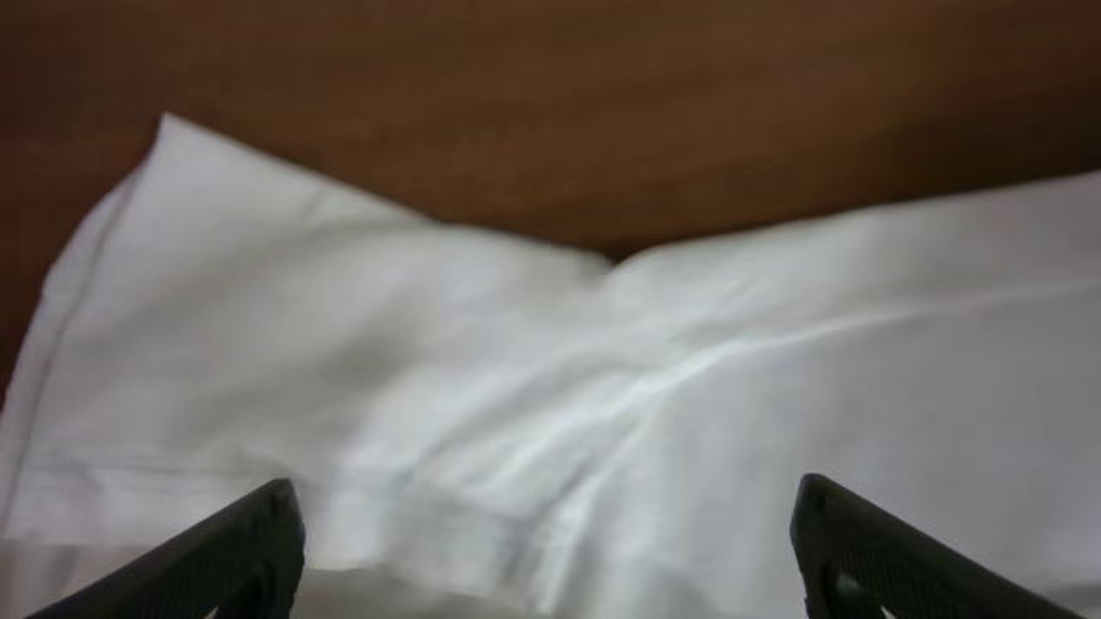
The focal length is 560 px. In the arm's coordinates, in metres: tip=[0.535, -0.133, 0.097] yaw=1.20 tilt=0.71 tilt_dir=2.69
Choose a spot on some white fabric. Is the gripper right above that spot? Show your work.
White fabric: at (544, 420)
Where the gripper would land: (529, 480)
Offset right in the picture ≈ 0.005 m
Offset up in the picture ≈ 0.020 m
Picture right, in the arm's axes = (cos(yaw), sin(yaw)) = (cos(1.20), sin(1.20)) = (0.362, 0.932)
Picture up, in the arm's axes = (-sin(yaw), cos(yaw)) = (-0.932, 0.362)
Move = offset right × picture right + offset up × picture up = 0.005 × (0.362, 0.932) + 0.020 × (-0.932, 0.362) = (-0.017, 0.012) m
Target = tip + move = (0.535, -0.133) + (-0.017, 0.012) = (0.518, -0.121) m
Length of the move = √((-0.017)² + 0.012²) = 0.021 m
Lined up (within 0.02 m)? 0.021 ≥ 0.02, so no
